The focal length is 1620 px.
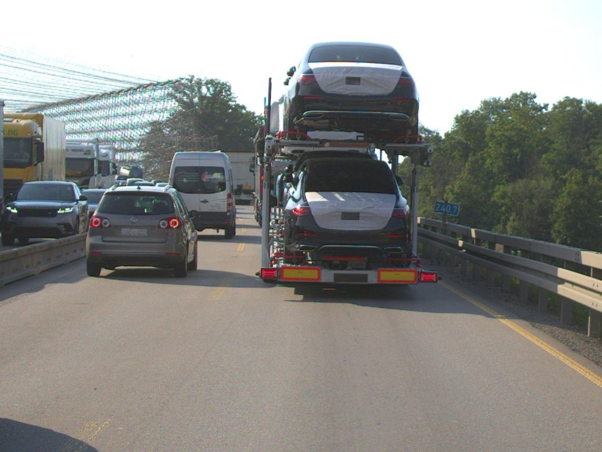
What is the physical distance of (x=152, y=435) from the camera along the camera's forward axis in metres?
10.1

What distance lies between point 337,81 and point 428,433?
12670 mm

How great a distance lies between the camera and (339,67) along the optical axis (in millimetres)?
22502

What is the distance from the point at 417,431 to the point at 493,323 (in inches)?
344

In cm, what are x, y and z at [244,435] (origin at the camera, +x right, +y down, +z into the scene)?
(-35, 130, 1014)

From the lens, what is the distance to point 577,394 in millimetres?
12320

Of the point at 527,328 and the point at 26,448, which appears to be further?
the point at 527,328

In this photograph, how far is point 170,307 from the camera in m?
20.4

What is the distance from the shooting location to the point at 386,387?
12.7 m

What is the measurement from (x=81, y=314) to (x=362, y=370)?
660 cm

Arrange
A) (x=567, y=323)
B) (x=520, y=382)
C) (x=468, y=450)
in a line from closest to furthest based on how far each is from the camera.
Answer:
(x=468, y=450)
(x=520, y=382)
(x=567, y=323)

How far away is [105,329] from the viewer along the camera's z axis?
679 inches

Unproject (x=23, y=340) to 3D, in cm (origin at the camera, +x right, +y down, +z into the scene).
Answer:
(-271, 111, 1594)

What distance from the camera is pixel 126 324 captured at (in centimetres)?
1796

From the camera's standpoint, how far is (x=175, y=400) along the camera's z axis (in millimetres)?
11634

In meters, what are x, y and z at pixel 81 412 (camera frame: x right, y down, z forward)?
(-1.49, 1.26, 11.08)

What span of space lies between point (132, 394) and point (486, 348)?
5116mm

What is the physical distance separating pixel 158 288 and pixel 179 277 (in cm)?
258

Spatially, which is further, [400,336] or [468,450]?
[400,336]

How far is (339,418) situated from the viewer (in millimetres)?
10944

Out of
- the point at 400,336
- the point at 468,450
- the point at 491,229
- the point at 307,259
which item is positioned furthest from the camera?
the point at 491,229

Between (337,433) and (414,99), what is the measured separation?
12.6m

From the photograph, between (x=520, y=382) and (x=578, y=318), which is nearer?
(x=520, y=382)
